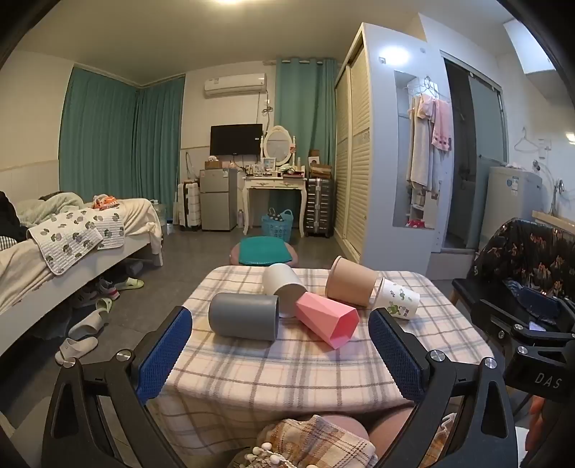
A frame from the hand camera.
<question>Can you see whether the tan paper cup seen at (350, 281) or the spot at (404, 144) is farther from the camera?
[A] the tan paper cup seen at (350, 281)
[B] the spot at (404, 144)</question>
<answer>B</answer>
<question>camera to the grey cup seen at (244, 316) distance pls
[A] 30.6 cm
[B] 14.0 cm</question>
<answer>A</answer>
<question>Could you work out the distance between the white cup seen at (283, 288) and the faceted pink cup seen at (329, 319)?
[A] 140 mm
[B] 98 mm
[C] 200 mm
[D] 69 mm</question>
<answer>B</answer>
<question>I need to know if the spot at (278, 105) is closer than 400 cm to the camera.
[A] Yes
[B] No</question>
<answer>A</answer>
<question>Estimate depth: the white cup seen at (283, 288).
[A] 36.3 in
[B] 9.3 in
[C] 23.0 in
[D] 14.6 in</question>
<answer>D</answer>
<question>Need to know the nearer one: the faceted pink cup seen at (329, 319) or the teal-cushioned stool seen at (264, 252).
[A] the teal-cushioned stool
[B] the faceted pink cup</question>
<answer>B</answer>
